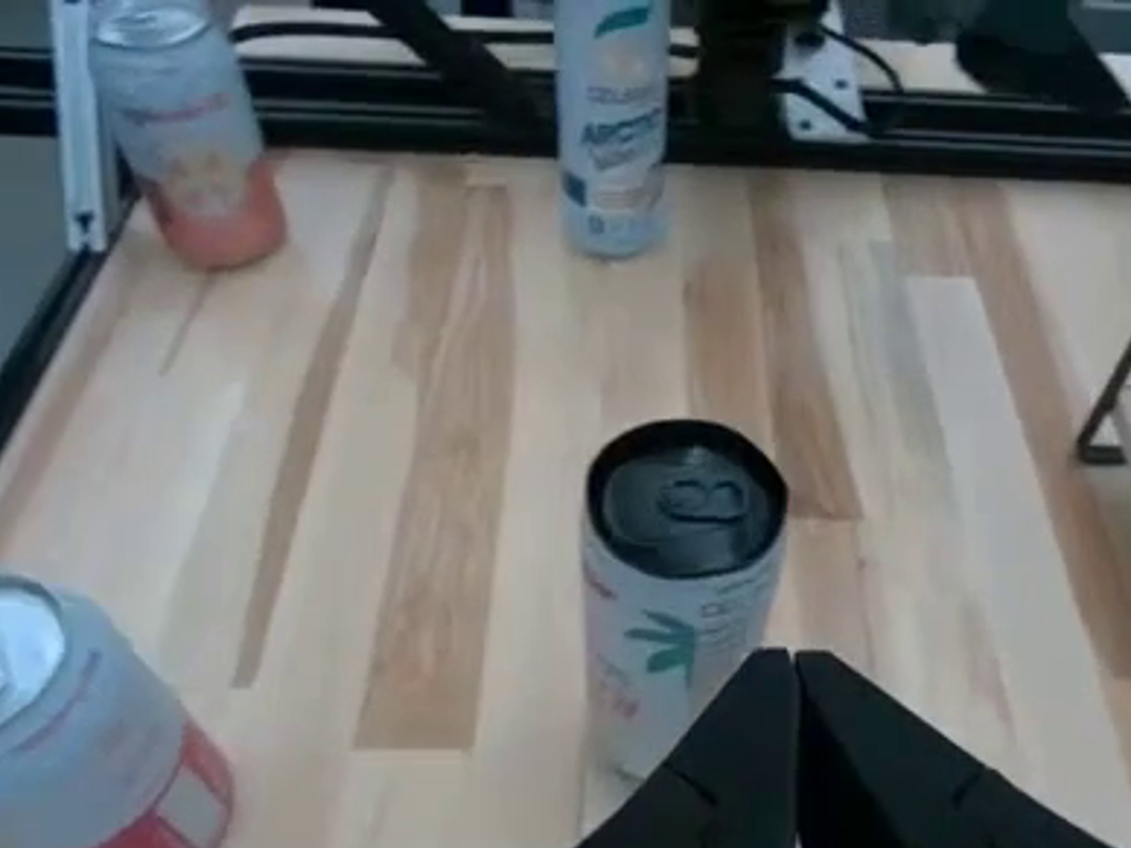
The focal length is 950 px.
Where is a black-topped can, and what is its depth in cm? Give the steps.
Location: (683, 493)
Endpoints: (587, 598), (771, 598)
Span in pixels = 771 - 587 = 184 px
Physical span ≈ 5.0 cm
Distance from the camera = focal length · physical span / span in pixels = 950 · 5.0 / 184 = 25.8 cm
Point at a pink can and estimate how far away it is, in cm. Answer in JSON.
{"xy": [10, 718], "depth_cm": 23.8}
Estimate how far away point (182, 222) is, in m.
0.493
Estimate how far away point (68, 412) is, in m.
0.454
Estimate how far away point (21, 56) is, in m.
0.596
